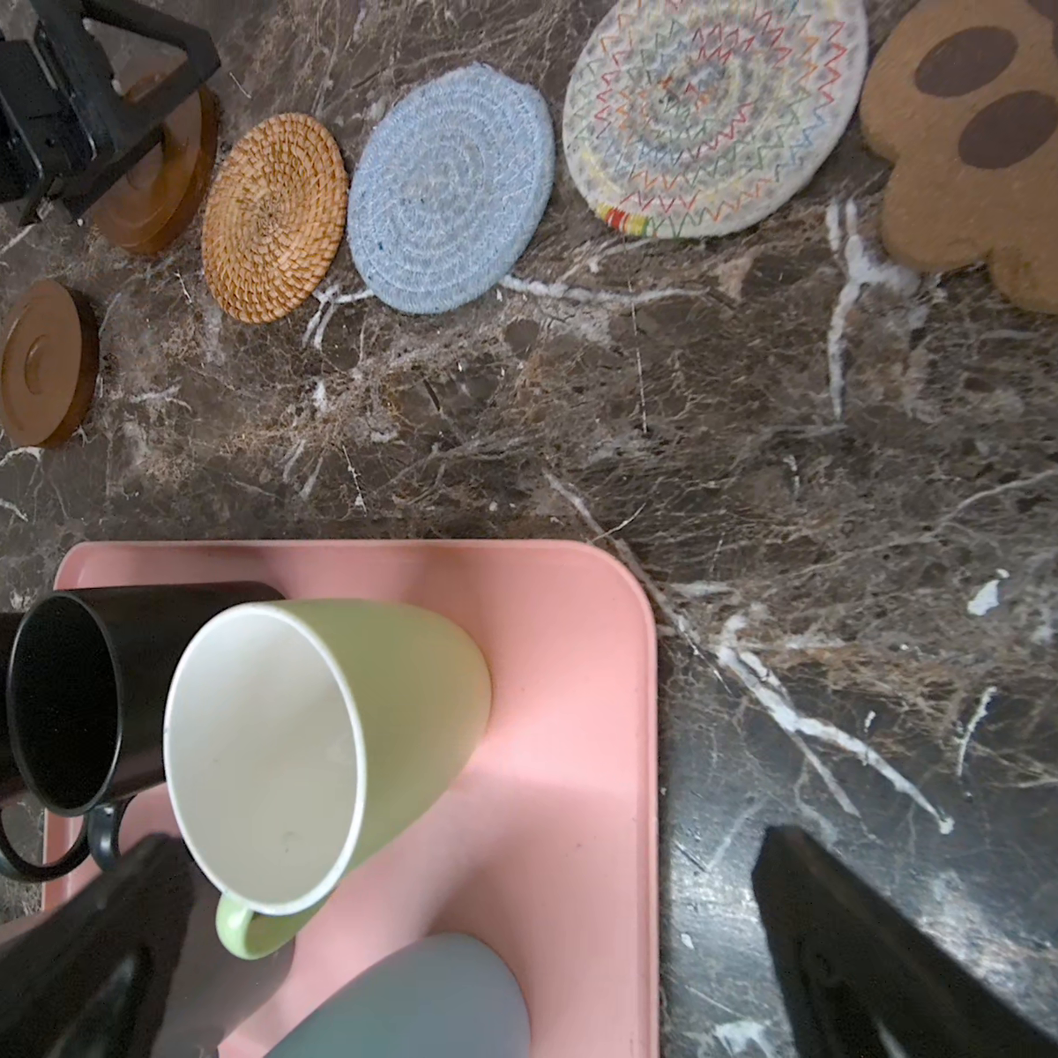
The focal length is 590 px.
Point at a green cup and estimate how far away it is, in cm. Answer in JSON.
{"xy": [287, 750], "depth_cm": 21.6}
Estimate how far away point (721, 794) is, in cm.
21.3
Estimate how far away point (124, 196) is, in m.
0.376
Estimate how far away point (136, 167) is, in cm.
37.1
